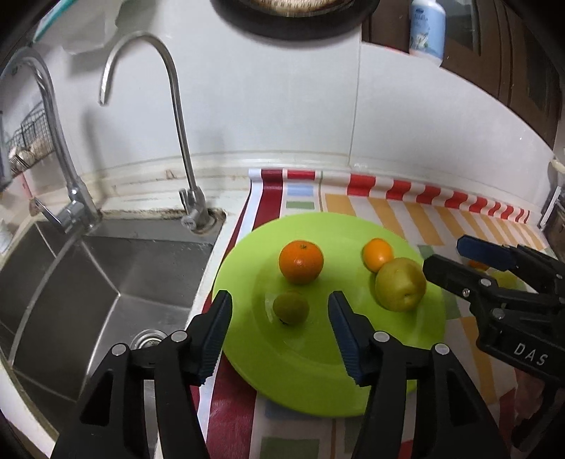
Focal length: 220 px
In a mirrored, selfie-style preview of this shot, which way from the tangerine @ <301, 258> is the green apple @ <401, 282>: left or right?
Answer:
Left
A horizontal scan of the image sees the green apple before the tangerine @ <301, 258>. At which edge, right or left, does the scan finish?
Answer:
Left
